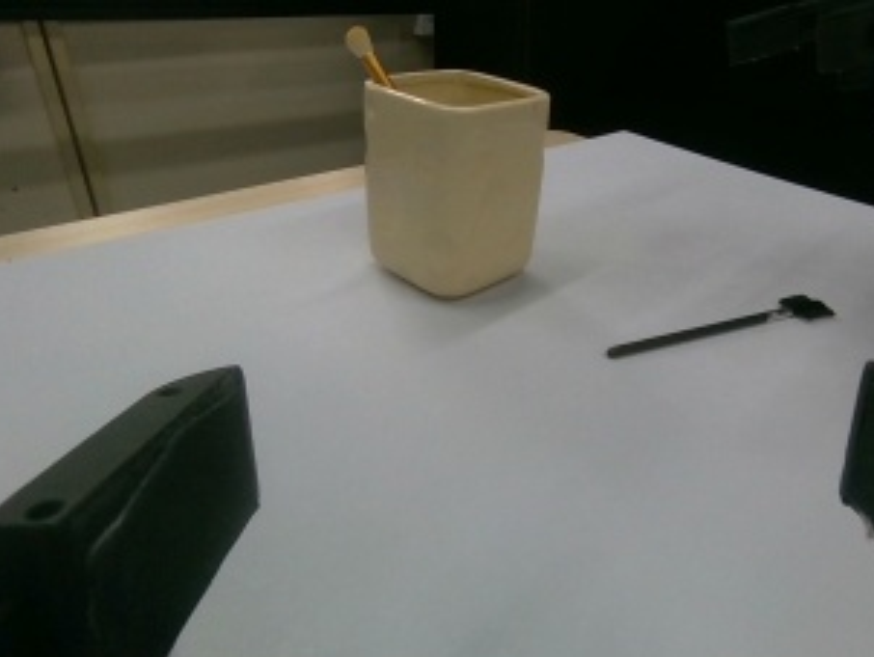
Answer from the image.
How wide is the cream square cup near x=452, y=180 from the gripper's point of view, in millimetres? Approximately 99 millimetres.
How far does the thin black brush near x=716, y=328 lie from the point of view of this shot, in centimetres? Approximately 36.1 centimetres.
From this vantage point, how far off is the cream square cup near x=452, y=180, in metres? Approximately 0.322 metres.
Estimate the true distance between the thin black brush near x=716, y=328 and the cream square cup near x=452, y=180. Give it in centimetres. Approximately 17.1 centimetres.
